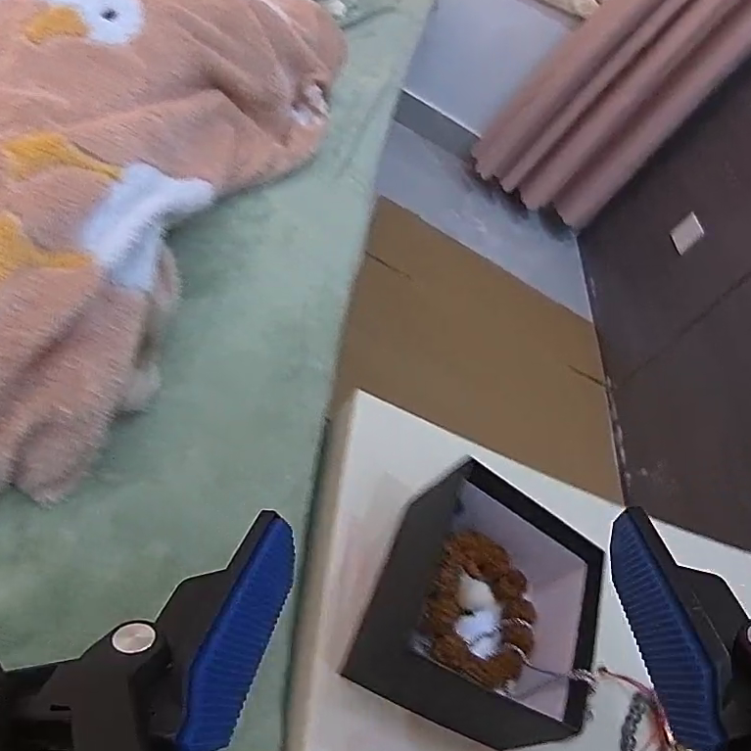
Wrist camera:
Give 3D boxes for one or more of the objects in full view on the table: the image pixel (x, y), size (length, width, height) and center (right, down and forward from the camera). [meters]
- black open box: [387, 656]; [0.128, 0.119, 0.062]; [0.054, 0.120, 0.287] m

